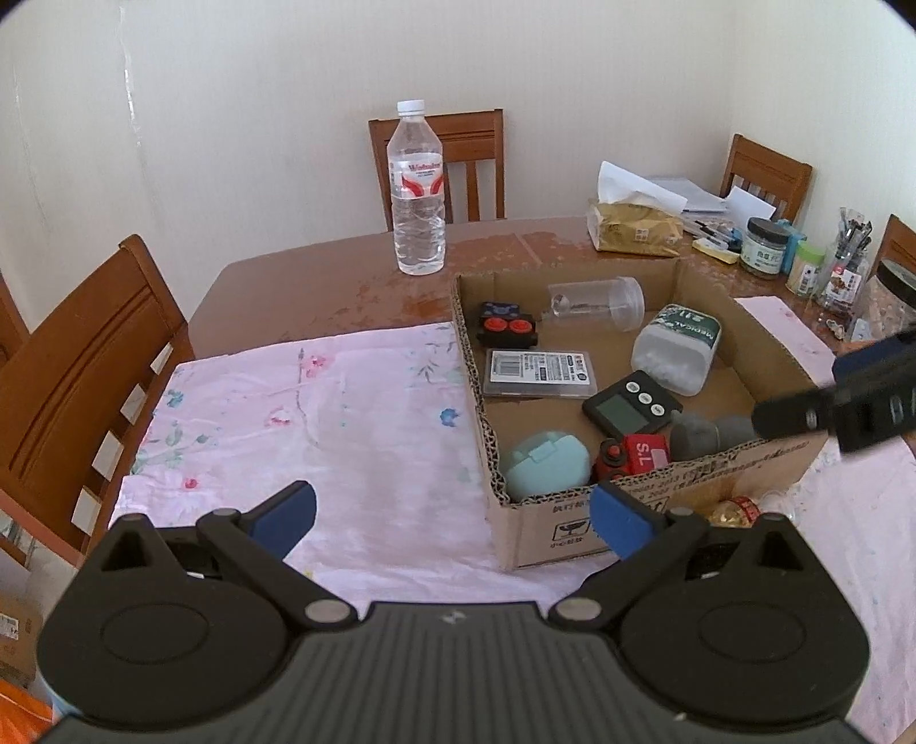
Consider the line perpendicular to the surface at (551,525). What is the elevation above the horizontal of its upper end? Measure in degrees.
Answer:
1°
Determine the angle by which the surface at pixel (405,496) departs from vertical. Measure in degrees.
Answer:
90°
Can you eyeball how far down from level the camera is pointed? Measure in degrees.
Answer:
39°
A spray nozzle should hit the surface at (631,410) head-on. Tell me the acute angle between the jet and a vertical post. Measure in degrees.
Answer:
8°
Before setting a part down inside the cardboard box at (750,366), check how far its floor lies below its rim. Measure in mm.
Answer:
62 millimeters
